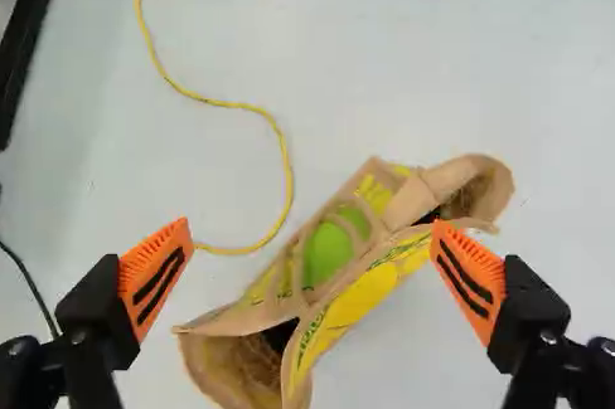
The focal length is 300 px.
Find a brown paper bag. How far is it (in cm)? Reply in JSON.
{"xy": [252, 351], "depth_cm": 48.7}
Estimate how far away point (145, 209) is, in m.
0.752
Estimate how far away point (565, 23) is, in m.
0.631
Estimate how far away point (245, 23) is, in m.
0.756
